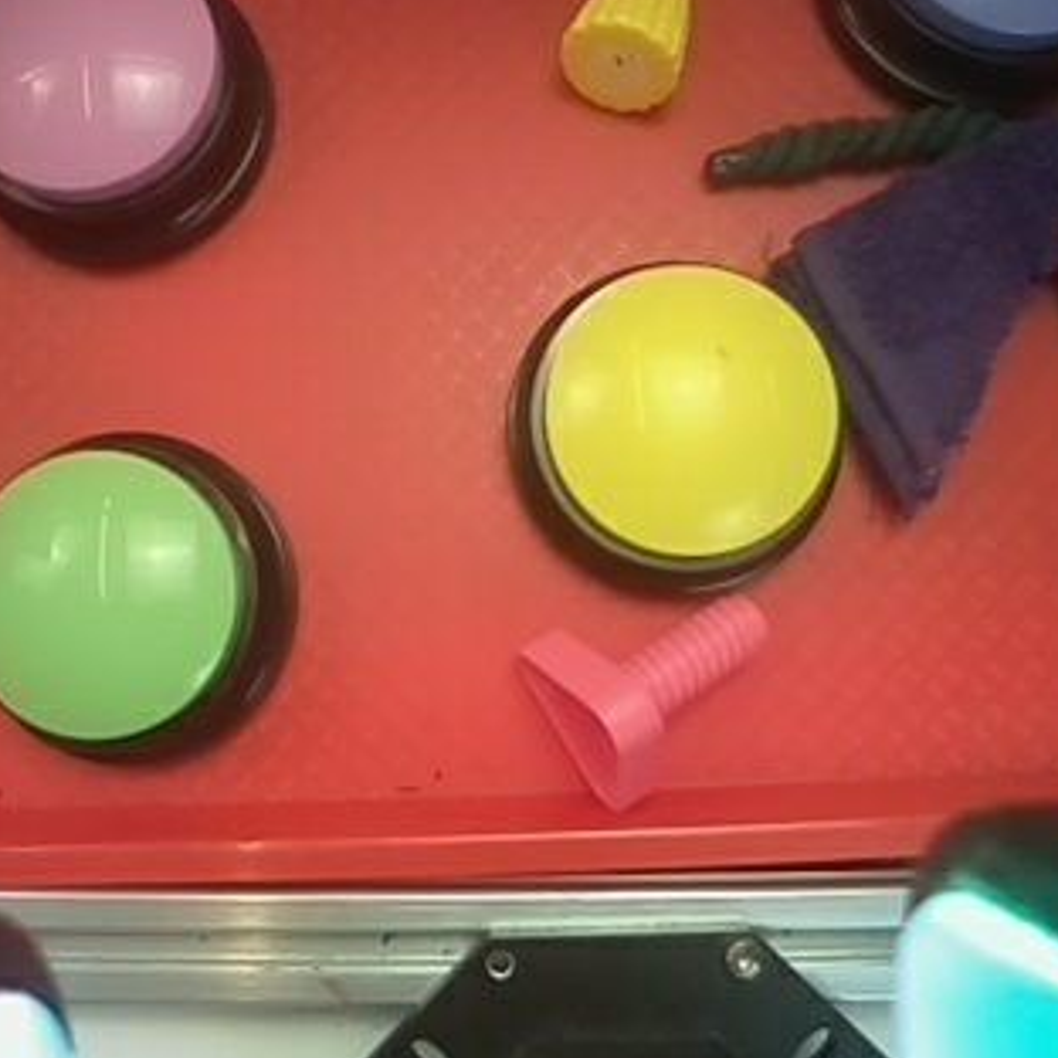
Between the red tray at x=398, y=740 and the pink button at x=100, y=83, the distance is 0.184 m.
A gripper closing on the yellow button at x=679, y=422 needs an opening of about 0.076 m.
The purple cloth at x=961, y=272 lies at a distance from the small yellow ribbed corn-like toy at x=629, y=35 of about 0.107 m.
